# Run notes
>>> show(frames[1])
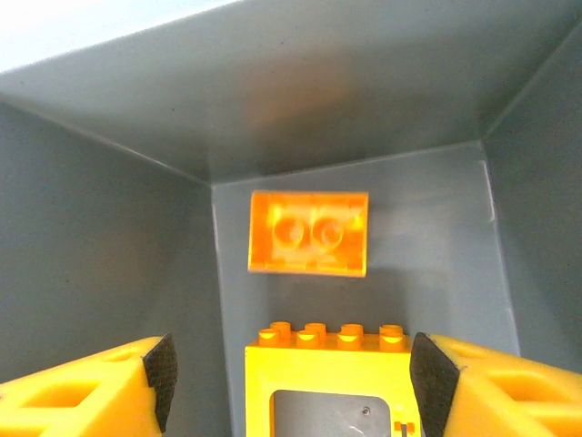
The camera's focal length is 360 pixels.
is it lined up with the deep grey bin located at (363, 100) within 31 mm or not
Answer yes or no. no
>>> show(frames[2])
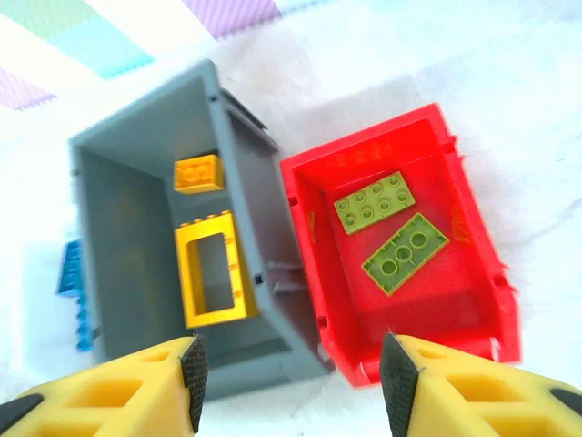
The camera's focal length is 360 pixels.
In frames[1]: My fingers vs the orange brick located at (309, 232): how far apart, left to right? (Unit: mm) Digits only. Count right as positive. 8
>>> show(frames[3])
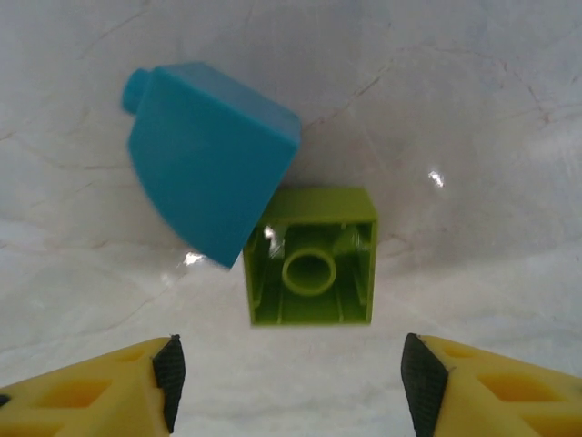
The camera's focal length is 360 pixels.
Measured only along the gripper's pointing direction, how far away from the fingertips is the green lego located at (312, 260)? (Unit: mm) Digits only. 12
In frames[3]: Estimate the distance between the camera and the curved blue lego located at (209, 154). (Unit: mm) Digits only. 66
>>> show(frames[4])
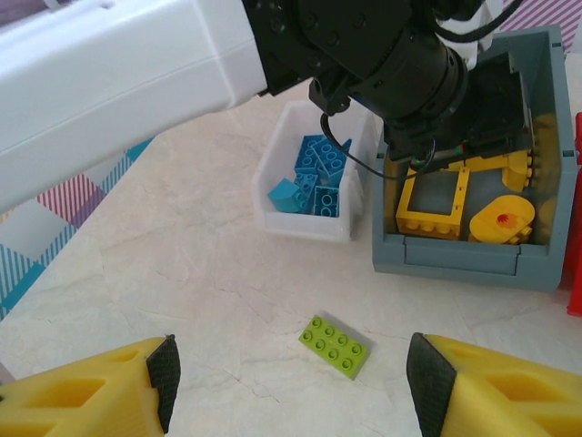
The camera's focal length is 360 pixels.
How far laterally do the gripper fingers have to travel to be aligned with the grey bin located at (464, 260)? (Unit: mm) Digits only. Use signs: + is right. 155
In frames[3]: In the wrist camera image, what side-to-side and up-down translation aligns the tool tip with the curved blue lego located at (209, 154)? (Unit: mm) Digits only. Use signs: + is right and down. (-16, -54)
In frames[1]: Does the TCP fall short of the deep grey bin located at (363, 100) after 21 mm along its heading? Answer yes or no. yes
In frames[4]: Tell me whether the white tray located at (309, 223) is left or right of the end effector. right
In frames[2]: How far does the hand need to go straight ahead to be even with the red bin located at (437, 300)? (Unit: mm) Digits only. 163
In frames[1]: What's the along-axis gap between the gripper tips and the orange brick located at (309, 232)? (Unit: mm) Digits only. 61
